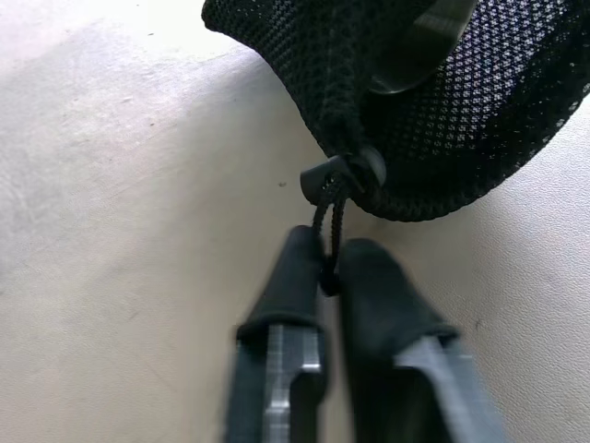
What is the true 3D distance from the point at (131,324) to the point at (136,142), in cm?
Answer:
8.8
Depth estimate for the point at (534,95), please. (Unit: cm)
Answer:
11.0
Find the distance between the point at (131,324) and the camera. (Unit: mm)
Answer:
119
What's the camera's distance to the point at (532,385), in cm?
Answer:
8.9
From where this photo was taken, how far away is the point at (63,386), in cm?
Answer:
11.4
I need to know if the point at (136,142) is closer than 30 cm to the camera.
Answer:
Yes
